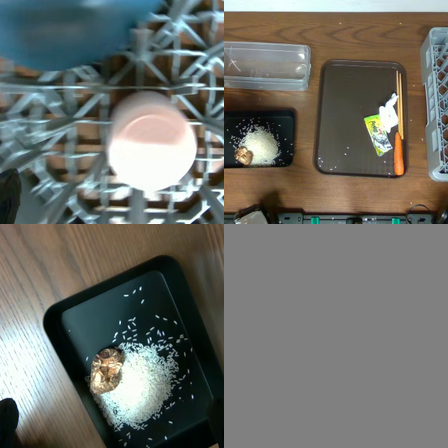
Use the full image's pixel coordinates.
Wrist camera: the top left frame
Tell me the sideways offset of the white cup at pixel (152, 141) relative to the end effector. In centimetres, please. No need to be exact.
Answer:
Close to 2 centimetres right.
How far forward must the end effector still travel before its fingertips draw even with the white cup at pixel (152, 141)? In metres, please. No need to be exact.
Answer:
Estimated 0.04 metres.
